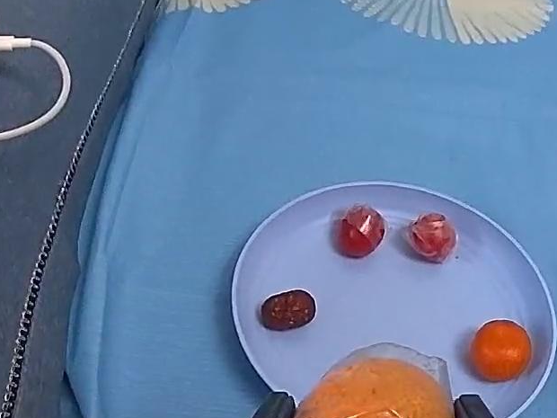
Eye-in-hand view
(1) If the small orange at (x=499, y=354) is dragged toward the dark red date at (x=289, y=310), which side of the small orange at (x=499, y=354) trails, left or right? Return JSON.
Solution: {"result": "right"}
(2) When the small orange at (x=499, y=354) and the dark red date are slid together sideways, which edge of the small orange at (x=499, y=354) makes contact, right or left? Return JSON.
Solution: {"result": "left"}
